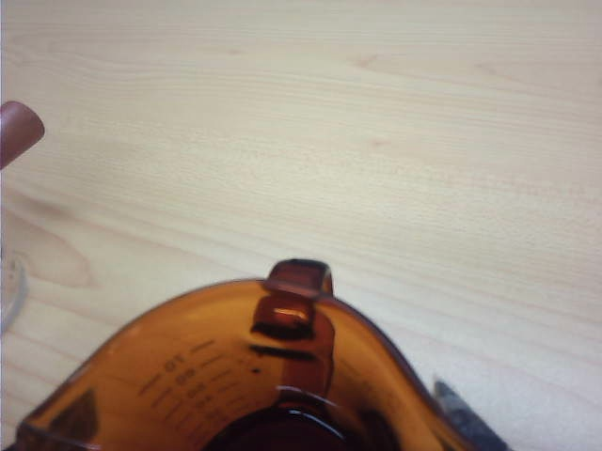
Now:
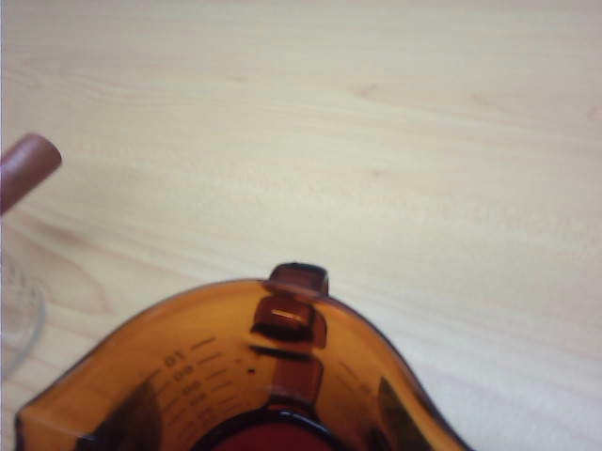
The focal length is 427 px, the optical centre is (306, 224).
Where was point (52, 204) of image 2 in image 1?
[37, 178]
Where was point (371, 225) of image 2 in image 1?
[371, 195]
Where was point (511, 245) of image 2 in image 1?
[520, 213]
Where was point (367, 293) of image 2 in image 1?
[368, 264]
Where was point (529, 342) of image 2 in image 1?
[541, 311]
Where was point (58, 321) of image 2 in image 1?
[41, 296]
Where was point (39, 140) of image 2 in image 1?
[20, 108]
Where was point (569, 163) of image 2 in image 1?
[580, 131]
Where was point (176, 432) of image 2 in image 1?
moved
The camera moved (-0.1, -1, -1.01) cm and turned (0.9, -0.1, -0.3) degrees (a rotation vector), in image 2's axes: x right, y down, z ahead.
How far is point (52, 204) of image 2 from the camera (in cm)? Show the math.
In image 1: (37, 178)
Lens distortion: small
Without the rotation = (37, 178) rotated by (-0.9, 0.1, 0.3) degrees = (39, 183)
Shift in y = 183 − 204 = -21 px
Pixels from centre = 183 − 224 = -41 px
Depth = (focal length × move down − pixels from centre × move ahead) ÷ shift = (427 × (-1) − (-41) × (-1.01)) ÷ (-21) = (-427 − 41.41) ÷ (-21) = -468.41 ÷ (-21) = 22.3 cm
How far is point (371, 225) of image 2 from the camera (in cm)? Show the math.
In image 1: (371, 195)
Lens distortion: small
Without the rotation = (371, 195) rotated by (-0.9, 0.1, 0.3) degrees = (372, 202)
Shift in y = 202 − 225 = -23 px
Pixels from centre = 202 − 224 = -22 px
Depth = (focal length × move down − pixels from centre × move ahead) ÷ shift = (427 × (-1) − (-22) × (-1.01)) ÷ (-23) = (-427 − 22.22) ÷ (-23) = -449.22 ÷ (-23) = 19.5 cm
